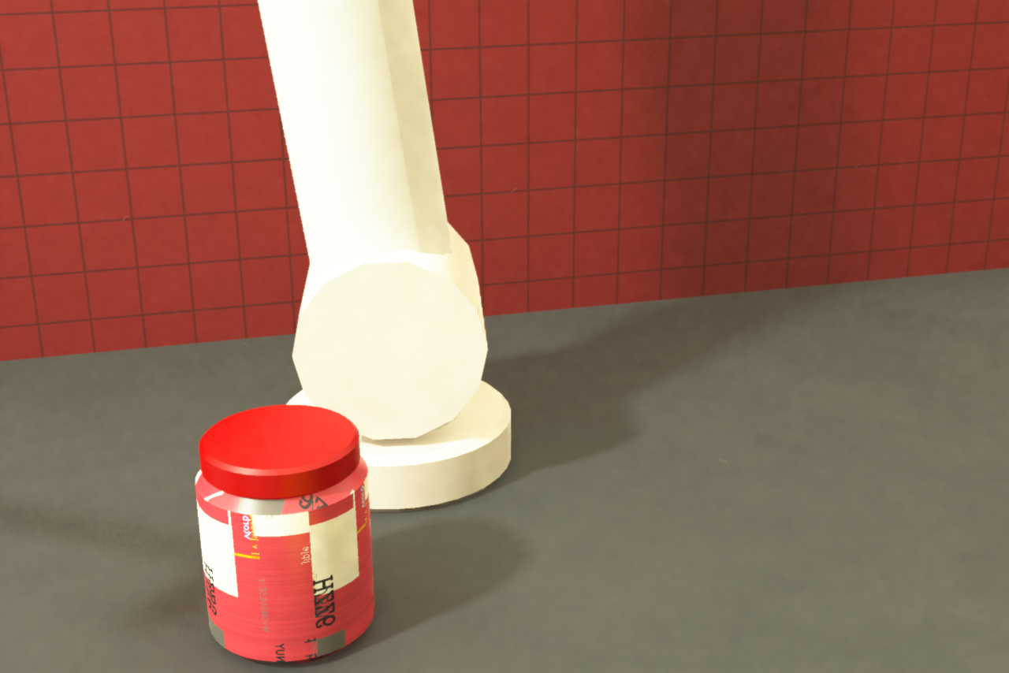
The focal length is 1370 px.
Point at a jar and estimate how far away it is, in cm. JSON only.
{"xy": [285, 533], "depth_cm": 60.6}
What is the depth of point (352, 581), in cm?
63.5
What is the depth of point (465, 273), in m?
0.781
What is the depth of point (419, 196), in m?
0.747
